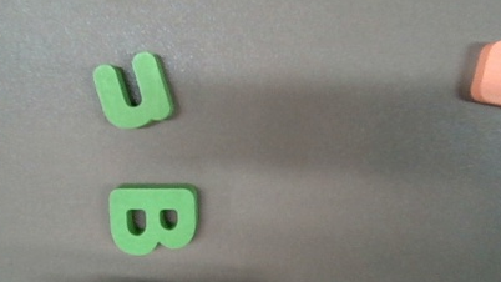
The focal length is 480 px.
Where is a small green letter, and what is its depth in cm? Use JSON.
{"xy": [152, 200], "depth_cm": 17.3}
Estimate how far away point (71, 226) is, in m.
0.18
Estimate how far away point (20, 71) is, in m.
0.18
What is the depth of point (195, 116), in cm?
17.5
